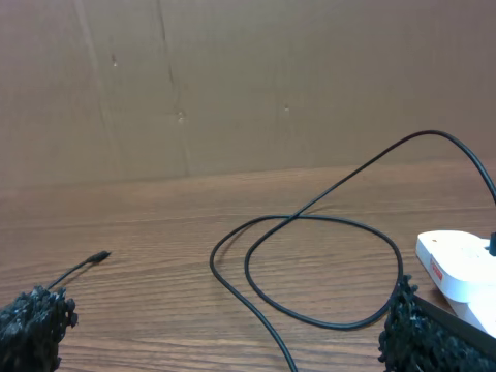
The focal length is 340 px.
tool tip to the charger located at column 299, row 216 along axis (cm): 34.6
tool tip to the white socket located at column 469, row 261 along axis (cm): 15.6
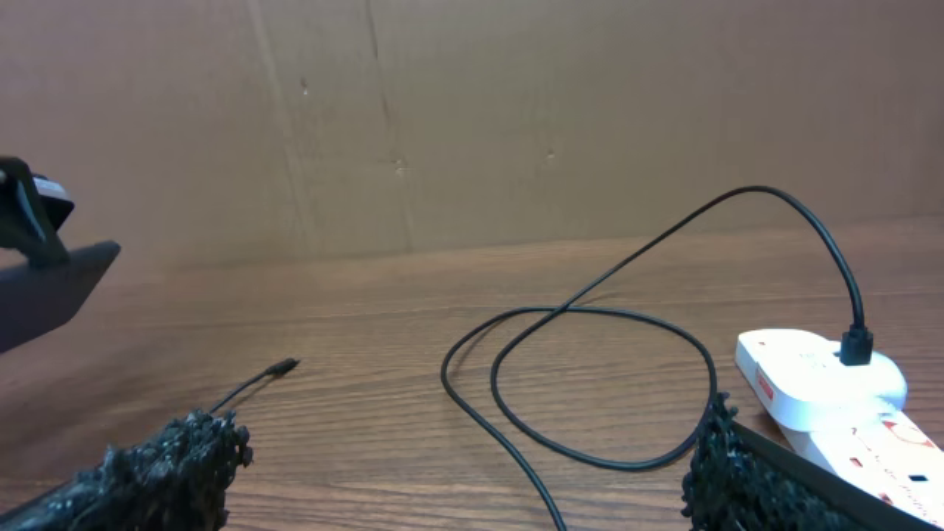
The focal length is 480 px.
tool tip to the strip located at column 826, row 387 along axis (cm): 14.6
